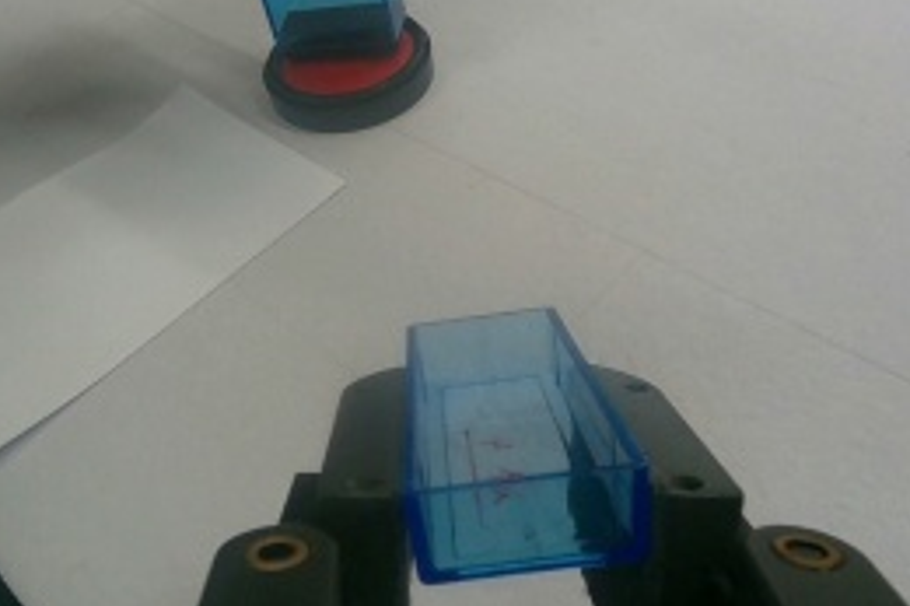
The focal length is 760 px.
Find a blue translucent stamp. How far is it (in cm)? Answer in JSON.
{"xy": [516, 520], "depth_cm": 7.8}
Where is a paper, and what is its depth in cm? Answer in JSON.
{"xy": [26, 306], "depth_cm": 26.5}
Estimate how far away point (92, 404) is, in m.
0.24
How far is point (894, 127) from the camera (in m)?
0.26
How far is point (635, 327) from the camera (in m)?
0.22
